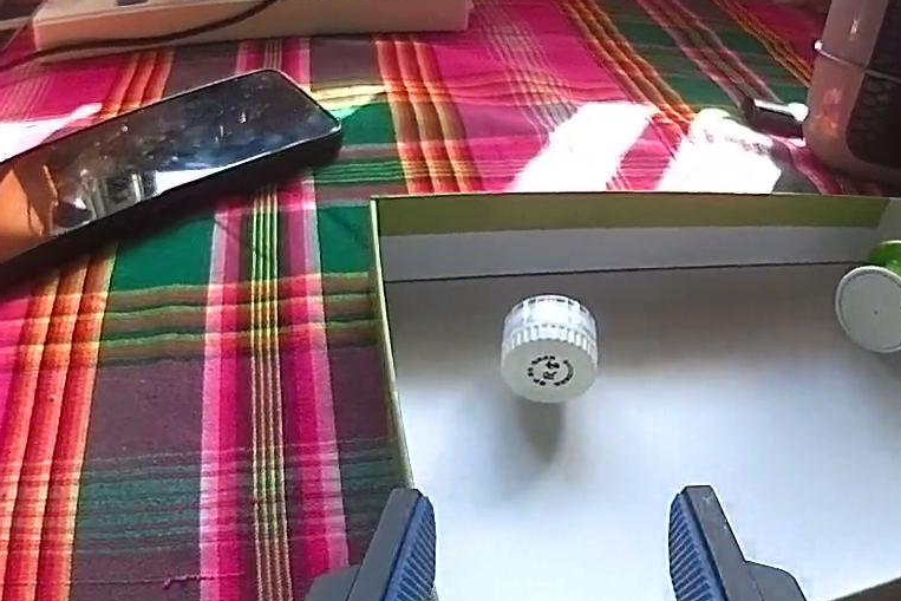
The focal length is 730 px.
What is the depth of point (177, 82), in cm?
31.7
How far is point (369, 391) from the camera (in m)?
0.208
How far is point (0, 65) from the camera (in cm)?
31.0
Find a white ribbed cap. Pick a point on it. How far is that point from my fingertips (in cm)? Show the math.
Where the fingertips would meet: pixel (547, 511), depth ≈ 13.1 cm
White ribbed cap: pixel (549, 346), depth ≈ 19.7 cm
Forward = object depth - fingertip depth = 19.7 - 13.1 = 6.6 cm
Right of the fingertips ≈ 0.0 cm
Down from the fingertips ≈ -2.8 cm
Distance = sqrt(forward^2 + right^2 + down^2) = sqrt(6.6^2 + 0.0^2 + (-2.8)^2) = 7.2 cm
